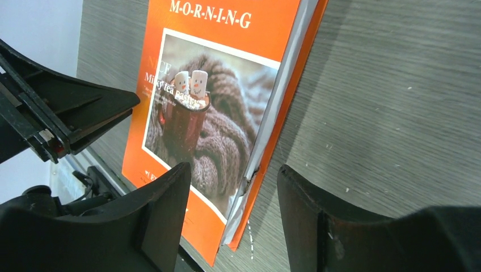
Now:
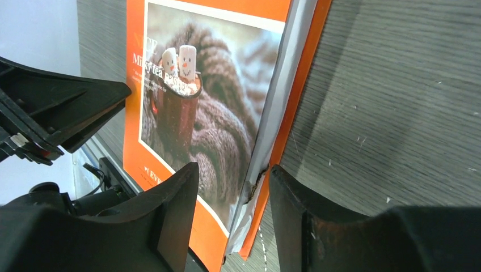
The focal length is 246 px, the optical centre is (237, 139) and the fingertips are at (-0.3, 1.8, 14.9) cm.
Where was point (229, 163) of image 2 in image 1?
[230, 163]
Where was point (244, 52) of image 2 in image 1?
[248, 80]
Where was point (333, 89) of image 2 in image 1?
[310, 110]
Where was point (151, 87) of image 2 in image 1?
[161, 101]
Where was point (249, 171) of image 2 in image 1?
[247, 168]
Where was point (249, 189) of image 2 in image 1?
[245, 184]
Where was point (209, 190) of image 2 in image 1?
[210, 186]
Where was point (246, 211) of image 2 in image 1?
[240, 204]
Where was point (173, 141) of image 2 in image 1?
[178, 147]
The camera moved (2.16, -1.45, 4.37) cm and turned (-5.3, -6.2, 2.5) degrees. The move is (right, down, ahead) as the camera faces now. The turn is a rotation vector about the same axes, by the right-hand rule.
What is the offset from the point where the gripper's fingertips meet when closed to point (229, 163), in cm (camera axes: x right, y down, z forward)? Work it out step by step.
Same point in image 1: (230, 163)
Lens distortion: small
Corrected for the turn = (230, 163) rotated by (5.3, 6.2, -2.5) degrees = (257, 140)
Shift in x = 257 - 229 = 28 px
Pixels from centre = 257 - 237 = 20 px
Depth = (focal length * move right - pixels from centre * move ahead) / shift = (246 * 2.16 - 20 * 4.37) / 28 = (531.36 - 87.4) / 28 = 443.96 / 28 = 15.9 cm
Right of the camera = (x - centre x) * depth / focal length = (229 - 237) * 15.9 / 246 = -0.5 cm
Down from the camera = (y - centre y) * depth / focal length = (163 - 139) * 15.9 / 246 = 1.6 cm
From the fingertips = (right, down, depth) - fingertips = (-0.5, 1.6, 15.9) - (-0.3, 1.8, 14.9) = (-0.2, -0.2, 1.0) cm
Between the fingers? maybe
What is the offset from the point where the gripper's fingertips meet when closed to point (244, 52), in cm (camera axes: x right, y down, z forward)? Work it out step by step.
Same point in image 1: (248, 80)
Lens distortion: small
Corrected for the turn = (248, 80) rotated by (5.3, 6.2, -2.5) degrees = (272, 54)
Shift in x = 272 - 244 = 28 px
Pixels from centre = 272 - 237 = 35 px
Depth = (focal length * move right - pixels from centre * move ahead) / shift = (246 * 2.16 - 35 * 4.37) / 28 = (531.36 - 152.95) / 28 = 378.41 / 28 = 13.5 cm
Right of the camera = (x - centre x) * depth / focal length = (244 - 237) * 13.5 / 246 = 0.4 cm
Down from the camera = (y - centre y) * depth / focal length = (52 - 139) * 13.5 / 246 = -4.8 cm
From the fingertips = (right, down, depth) - fingertips = (0.4, -4.8, 13.5) - (-0.3, 1.8, 14.9) = (0.7, -6.6, -1.4) cm
Between the fingers? no
